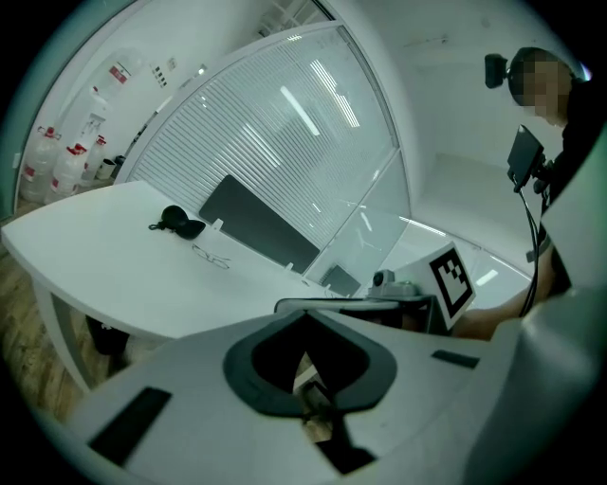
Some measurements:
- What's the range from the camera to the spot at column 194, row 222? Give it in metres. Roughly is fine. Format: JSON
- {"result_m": 0.45}
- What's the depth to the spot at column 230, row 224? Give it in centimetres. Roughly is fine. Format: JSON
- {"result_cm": 64}
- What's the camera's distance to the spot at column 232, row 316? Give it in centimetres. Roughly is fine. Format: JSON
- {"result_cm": 27}
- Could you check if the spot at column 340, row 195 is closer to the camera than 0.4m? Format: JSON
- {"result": false}
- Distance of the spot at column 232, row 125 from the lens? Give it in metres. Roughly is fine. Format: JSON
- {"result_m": 0.49}
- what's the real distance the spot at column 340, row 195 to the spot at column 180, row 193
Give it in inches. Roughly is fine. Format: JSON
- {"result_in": 37}
